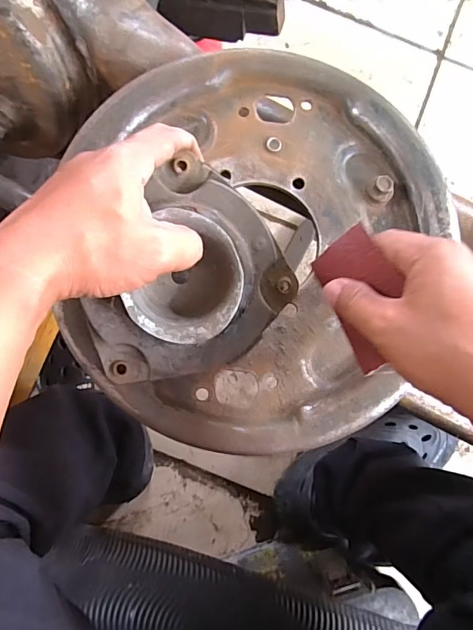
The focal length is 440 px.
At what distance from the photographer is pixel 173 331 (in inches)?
10.57

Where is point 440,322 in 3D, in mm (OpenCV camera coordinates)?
(98, 4, 211)

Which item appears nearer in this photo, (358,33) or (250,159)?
(250,159)

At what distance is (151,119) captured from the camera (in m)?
0.333

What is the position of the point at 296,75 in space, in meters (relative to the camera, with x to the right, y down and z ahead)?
(0.047, -0.186, 0.342)

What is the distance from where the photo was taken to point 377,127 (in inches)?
13.34

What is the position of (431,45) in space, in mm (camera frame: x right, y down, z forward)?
(334, -461, 755)

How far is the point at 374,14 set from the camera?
0.748 meters

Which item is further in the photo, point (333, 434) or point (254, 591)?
point (254, 591)

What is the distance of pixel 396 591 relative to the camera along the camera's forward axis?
1.419 ft

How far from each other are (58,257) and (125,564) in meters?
0.353

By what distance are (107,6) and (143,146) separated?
167 millimetres

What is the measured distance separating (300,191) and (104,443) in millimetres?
346

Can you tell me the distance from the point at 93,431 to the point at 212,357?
266 millimetres

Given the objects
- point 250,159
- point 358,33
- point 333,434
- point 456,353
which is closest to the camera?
point 456,353

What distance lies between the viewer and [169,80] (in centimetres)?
32.6

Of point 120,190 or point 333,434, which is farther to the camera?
point 333,434

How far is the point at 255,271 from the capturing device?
28.9 cm

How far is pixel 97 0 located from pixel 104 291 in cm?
24.5

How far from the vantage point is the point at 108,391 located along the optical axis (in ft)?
0.982

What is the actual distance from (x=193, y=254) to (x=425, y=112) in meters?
0.670

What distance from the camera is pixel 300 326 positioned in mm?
326

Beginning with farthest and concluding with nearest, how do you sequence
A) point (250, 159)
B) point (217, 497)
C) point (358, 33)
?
point (358, 33)
point (217, 497)
point (250, 159)
